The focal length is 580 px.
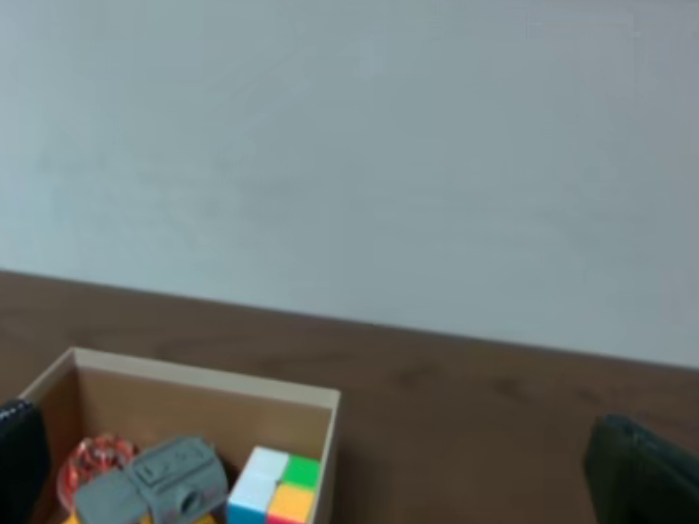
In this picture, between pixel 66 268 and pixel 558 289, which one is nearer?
pixel 558 289

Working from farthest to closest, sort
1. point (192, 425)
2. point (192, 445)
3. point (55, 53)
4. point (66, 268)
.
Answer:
1. point (66, 268)
2. point (55, 53)
3. point (192, 425)
4. point (192, 445)

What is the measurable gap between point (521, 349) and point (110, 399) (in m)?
0.414

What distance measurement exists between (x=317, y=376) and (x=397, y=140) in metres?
0.234

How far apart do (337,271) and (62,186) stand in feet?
1.035

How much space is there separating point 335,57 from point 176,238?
0.844 ft

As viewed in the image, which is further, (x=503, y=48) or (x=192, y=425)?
(x=503, y=48)

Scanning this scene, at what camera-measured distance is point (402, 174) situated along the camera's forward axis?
1.812ft

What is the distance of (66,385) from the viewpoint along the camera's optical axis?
365mm

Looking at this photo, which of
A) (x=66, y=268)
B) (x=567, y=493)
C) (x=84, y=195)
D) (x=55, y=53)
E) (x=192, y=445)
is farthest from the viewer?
(x=66, y=268)

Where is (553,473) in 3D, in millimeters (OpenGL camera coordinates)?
(156, -163, -457)

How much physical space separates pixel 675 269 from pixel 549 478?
0.245 meters

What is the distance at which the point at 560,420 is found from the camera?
0.516 meters

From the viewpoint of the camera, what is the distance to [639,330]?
590 millimetres

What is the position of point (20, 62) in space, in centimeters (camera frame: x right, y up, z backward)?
(-33.7, 20.4, -55.7)

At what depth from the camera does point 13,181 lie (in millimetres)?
613

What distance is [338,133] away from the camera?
0.544 m

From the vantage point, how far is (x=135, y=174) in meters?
0.590

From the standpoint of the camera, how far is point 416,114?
52.7 centimetres

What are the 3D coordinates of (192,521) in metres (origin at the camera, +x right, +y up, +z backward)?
(-0.091, -0.149, -0.328)

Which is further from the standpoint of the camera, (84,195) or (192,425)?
(84,195)

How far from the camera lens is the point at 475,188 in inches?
21.63

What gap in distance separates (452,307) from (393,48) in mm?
264
